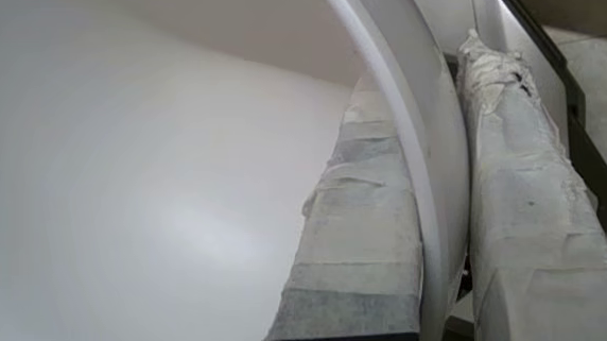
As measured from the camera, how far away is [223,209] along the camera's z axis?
0.164 m

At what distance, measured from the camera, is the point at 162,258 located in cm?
16.3

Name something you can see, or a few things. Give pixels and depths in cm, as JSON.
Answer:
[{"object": "dish", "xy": [125, 146], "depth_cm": 16.2}]

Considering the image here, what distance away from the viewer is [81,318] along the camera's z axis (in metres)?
0.159

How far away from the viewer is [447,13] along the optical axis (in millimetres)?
799

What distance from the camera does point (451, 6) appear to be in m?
0.814

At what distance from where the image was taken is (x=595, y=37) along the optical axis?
0.972m

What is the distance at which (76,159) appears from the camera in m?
0.161

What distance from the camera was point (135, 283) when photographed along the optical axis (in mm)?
162
